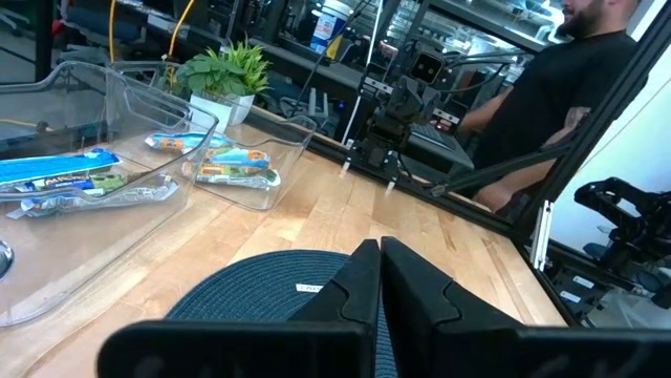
distance the spot at [95, 72] to the spot at [277, 309] (mm): 353
farther from viewpoint the spot at [95, 72] vs the spot at [202, 279]: spot at [95, 72]
nearest to cam (the spot at [529, 280]|the spot at [277, 309]): spot at [277, 309]
